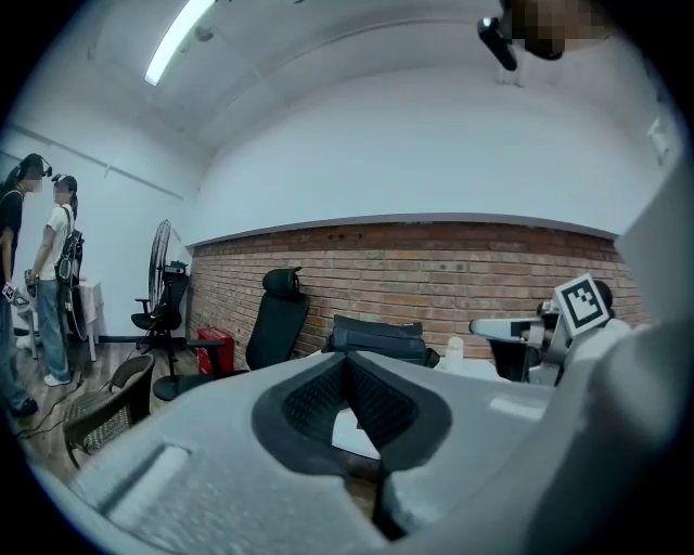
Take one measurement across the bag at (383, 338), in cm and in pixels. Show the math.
Physical span ≈ 29.9 cm
Opposite edges: (332, 331), (426, 345)
Span in the image = sqrt((426 - 332)^2 + (345 - 331)^2) = 95 px
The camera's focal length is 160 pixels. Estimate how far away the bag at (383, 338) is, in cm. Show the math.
Distance from the camera = focal length * physical span / span in the image = 160 * 29.9 / 95 = 50.4 cm
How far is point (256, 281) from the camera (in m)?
1.204
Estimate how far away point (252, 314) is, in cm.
117.5
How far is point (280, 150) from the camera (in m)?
1.157
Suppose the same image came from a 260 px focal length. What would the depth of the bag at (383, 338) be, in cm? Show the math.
Distance from the camera = focal length * physical span / span in the image = 260 * 29.9 / 95 = 81.8 cm
